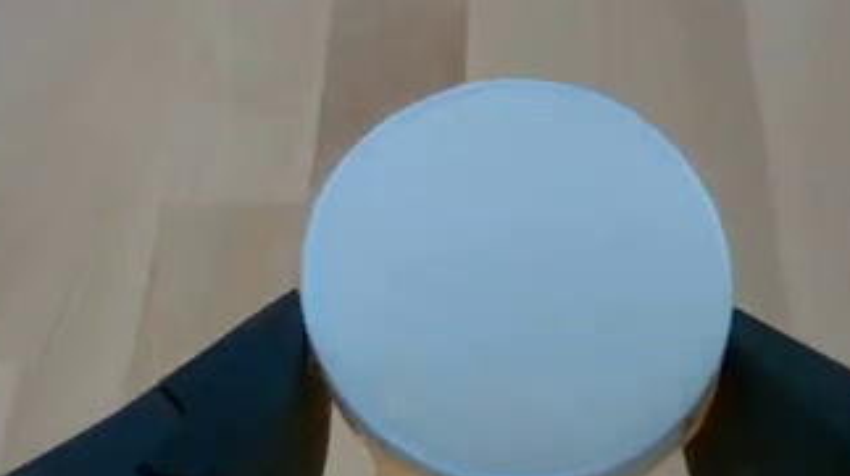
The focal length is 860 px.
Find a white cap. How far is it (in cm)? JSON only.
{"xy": [517, 256], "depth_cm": 8.9}
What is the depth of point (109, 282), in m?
0.26
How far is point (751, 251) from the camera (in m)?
0.25
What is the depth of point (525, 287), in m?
0.09
